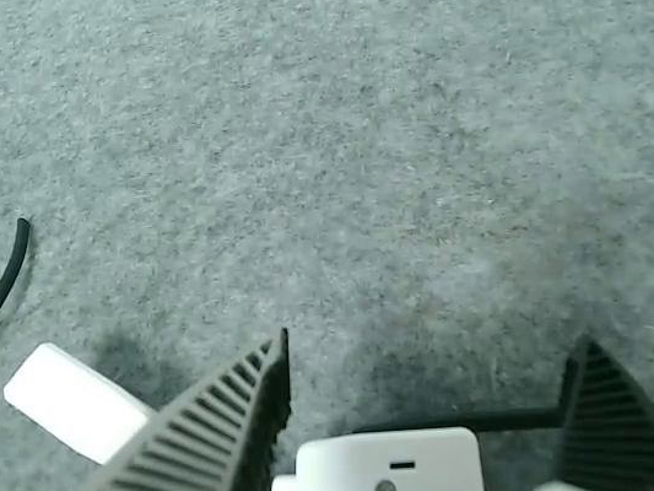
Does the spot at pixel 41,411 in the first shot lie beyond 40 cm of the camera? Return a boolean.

false

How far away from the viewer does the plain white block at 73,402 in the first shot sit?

17 cm

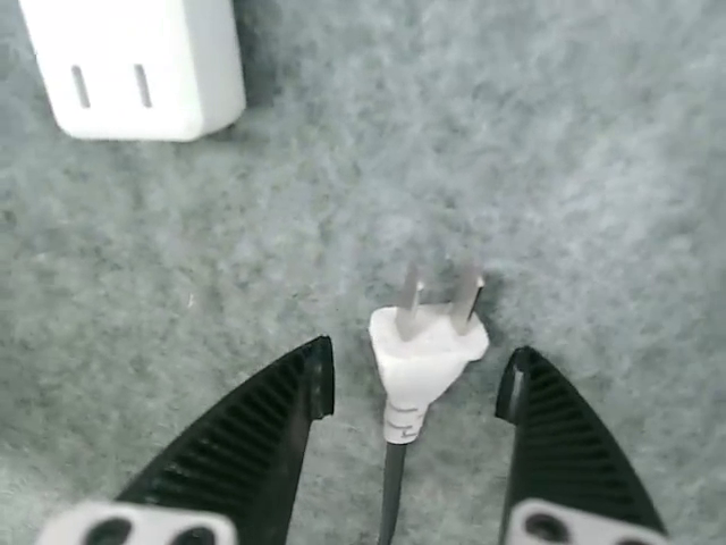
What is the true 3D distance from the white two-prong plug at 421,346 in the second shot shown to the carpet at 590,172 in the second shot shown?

5 cm

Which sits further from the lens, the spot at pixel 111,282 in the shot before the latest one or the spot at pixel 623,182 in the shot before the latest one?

the spot at pixel 111,282 in the shot before the latest one

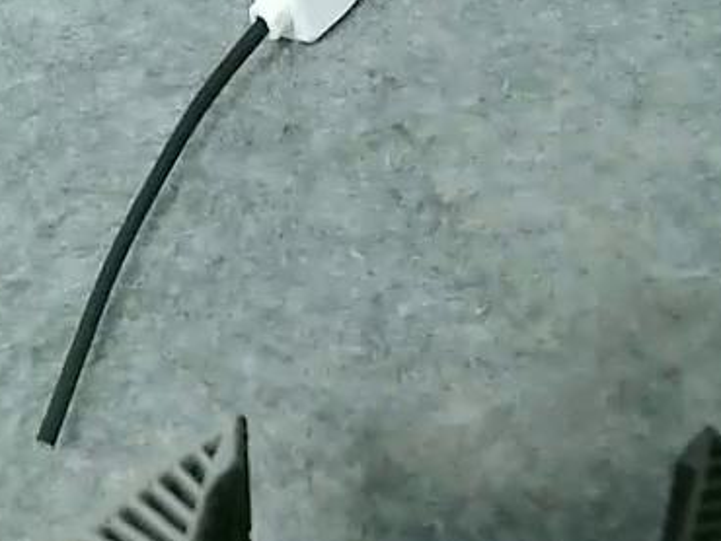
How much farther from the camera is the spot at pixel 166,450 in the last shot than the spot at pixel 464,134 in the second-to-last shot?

11 cm

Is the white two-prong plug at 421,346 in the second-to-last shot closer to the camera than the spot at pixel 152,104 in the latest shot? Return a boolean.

true

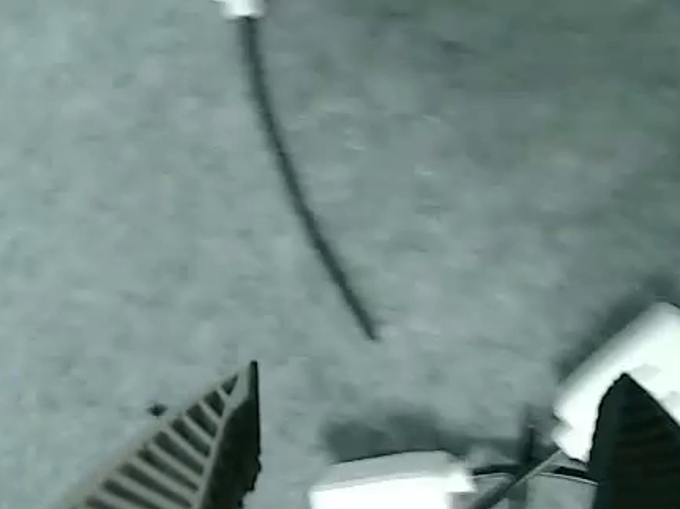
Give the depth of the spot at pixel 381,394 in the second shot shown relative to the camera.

13 cm

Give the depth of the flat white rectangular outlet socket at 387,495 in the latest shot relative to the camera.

26 cm

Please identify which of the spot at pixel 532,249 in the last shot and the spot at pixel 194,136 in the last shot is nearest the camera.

the spot at pixel 532,249 in the last shot

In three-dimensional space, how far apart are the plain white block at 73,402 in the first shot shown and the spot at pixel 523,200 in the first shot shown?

16 cm

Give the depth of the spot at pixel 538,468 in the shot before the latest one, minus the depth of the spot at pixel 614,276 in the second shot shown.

8 cm

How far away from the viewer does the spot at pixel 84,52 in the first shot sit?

32 cm

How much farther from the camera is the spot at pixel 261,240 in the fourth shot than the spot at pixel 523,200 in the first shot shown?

10 cm

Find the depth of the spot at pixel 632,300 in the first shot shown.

17 cm

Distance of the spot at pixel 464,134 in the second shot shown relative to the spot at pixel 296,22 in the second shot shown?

4 cm

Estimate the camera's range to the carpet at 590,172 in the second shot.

9 cm

